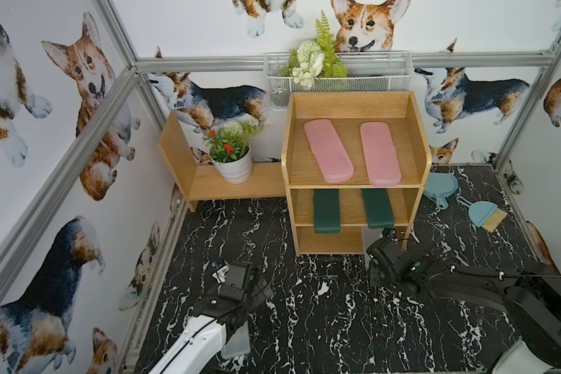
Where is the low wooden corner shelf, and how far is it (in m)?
(199, 182), 1.117 m
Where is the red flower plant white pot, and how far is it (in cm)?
(230, 149), 99.2 cm
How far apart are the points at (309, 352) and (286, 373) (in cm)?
7.4
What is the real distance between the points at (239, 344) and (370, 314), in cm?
34.4
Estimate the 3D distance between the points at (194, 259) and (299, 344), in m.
0.41
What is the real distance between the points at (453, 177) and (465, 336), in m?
0.56
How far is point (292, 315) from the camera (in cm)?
89.1
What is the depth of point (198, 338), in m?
0.54
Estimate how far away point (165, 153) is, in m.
0.91
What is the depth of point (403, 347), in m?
0.84
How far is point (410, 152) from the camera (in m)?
0.83
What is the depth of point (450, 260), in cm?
99.5
